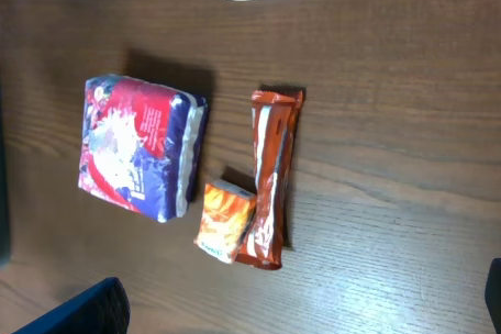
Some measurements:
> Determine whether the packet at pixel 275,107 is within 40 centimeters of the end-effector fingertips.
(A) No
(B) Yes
(B) Yes
